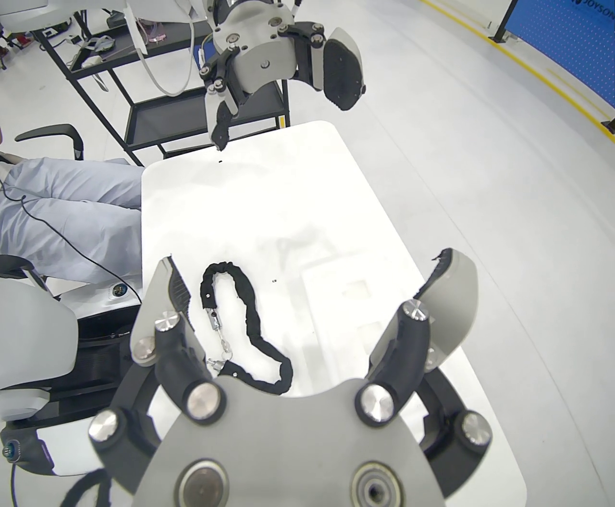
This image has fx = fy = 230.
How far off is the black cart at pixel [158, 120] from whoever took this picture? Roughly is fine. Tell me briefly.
The camera is separated from the black cart at pixel [158, 120] by 1101 mm.
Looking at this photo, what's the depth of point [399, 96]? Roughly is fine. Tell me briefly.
From where the picture was taken, point [399, 96] is about 1771 mm away.
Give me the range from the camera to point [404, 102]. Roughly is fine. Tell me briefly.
Measured from the camera, point [404, 102] is 1737 mm away.
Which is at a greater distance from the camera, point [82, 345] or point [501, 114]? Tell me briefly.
Looking at point [82, 345] and point [501, 114], the one further back is point [501, 114].
